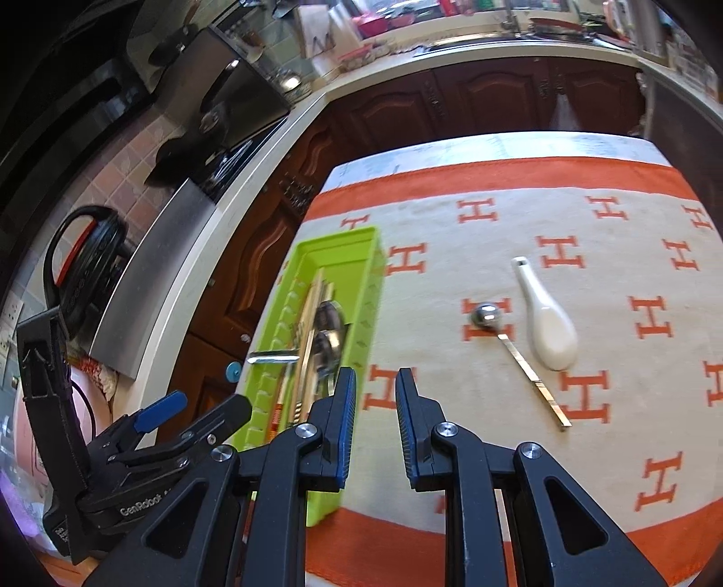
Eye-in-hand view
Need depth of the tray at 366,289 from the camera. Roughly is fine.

About 267 millimeters from the camera.

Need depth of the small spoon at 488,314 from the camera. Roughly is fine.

About 240 millimeters from the camera.

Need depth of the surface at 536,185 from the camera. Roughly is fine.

About 295 millimeters from the camera.

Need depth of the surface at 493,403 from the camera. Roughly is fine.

About 205 millimeters from the camera.

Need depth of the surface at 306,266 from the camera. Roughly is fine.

About 356 millimeters from the camera.

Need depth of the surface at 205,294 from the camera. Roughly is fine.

About 403 millimeters from the camera.

